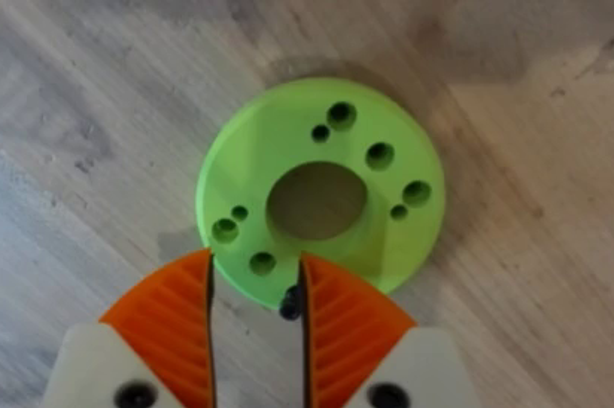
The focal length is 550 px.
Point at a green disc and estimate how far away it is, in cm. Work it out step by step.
Pixel: (319, 119)
Edge pixels: (198, 206), (441, 171)
Apparent size = sqrt((441 - 198)^2 + (206 - 171)^2) = 246 px
True size: about 8.6 cm
Depth = focal length * true size / apparent size = 550 * 8.6 / 246 = 19.2 cm
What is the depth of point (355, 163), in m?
0.19
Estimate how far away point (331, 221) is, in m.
0.22
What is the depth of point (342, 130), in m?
0.18
